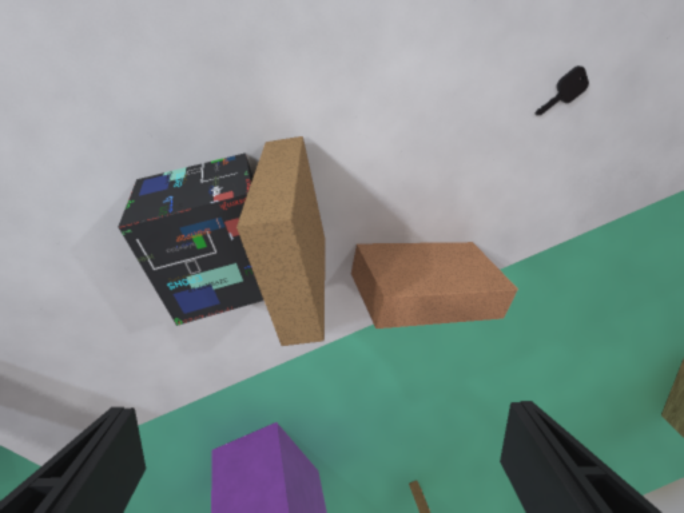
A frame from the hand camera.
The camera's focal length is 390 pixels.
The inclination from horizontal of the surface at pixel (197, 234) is 0°.
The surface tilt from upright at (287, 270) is 77°.
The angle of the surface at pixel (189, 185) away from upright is 0°.
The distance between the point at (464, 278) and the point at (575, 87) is 6.2 in.
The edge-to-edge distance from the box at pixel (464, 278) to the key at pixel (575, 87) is 4.4 in.
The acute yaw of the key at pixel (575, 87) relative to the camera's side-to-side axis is 38°.
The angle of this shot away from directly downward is 38°.
